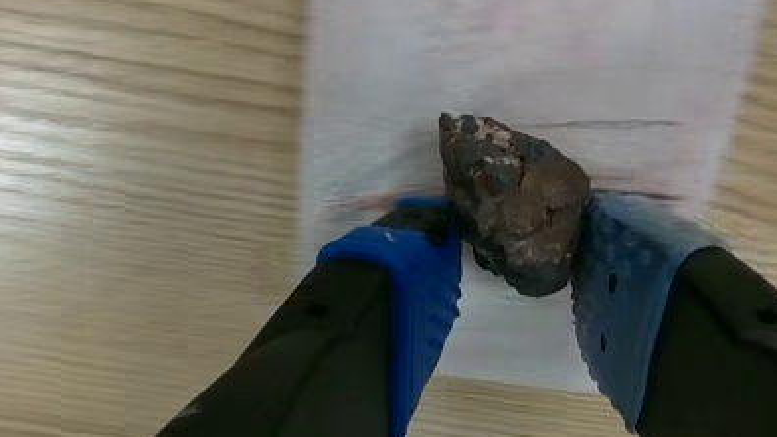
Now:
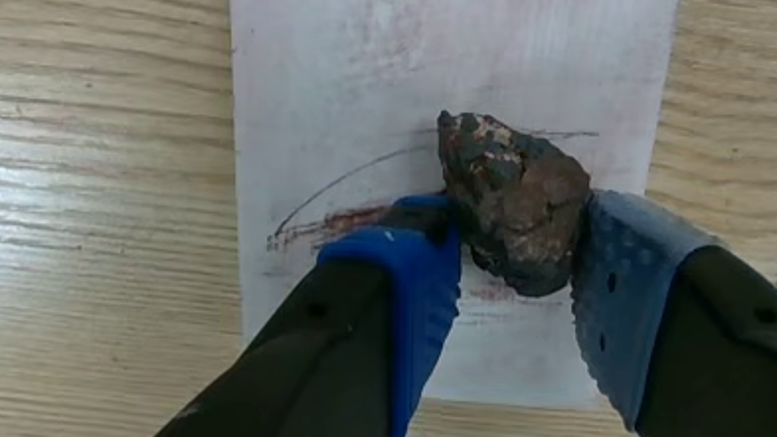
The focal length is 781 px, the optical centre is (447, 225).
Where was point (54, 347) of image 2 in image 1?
[97, 308]
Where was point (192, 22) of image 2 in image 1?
out of view
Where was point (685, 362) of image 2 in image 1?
on the gripper
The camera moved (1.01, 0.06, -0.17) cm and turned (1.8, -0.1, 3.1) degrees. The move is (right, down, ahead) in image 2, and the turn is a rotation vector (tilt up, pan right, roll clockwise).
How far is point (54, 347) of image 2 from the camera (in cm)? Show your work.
Match in image 1: (97, 308)
Lens distortion: small
With the camera's turn undone = (97, 308) rotated by (-1.8, 0.1, -3.1) degrees = (103, 352)
Parallax in x = 103 - 54 = 49 px
Pixels from centre = 103 - 447 = -344 px
Depth = (focal length * move right - pixels from centre * move ahead) / parallax = (781 * 1.01 - (-344) * (-0.17)) / 49 = (788.81 - 58.48) / 49 = 730.33 / 49 = 14.9 cm
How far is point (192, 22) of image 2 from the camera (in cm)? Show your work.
Match in image 1: out of view, so can't triangulate
Estimated depth ≈ 11.8 cm
